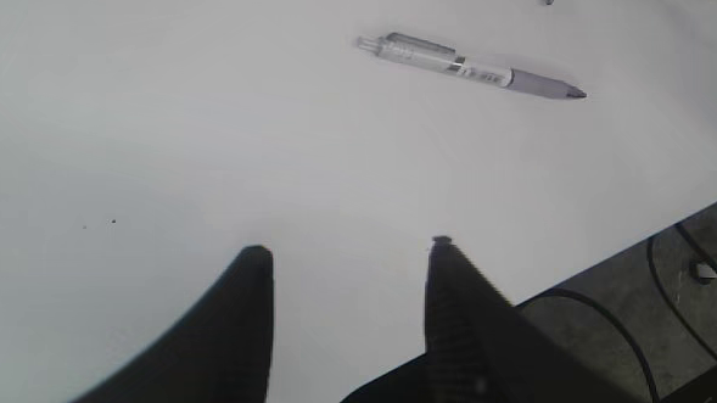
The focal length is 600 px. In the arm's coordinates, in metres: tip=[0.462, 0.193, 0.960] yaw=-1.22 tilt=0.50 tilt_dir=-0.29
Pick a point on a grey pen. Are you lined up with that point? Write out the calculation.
Grey pen: at (401, 48)
Where the gripper would land: (228, 202)
Error right in the image: about 0.092 m
Error up in the image: about 0.083 m
Image right, in the arm's axes = (cos(yaw), sin(yaw)) = (cos(-1.22), sin(-1.22)) = (0.344, -0.939)
Image up, in the arm's axes = (-sin(yaw), cos(yaw)) = (0.939, 0.344)
Move = error right * image right + error up * image up = 0.092 * (0.344, -0.939) + 0.083 * (0.939, 0.344) = (0.110, -0.058) m
Target = tip + move = (0.462, 0.193) + (0.110, -0.058) = (0.572, 0.135) m
Distance to move = sqrt(0.110^2 + (-0.058)^2) = 0.124 m
Lined up (within 0.02 m)? 0.124 >= 0.02, so no
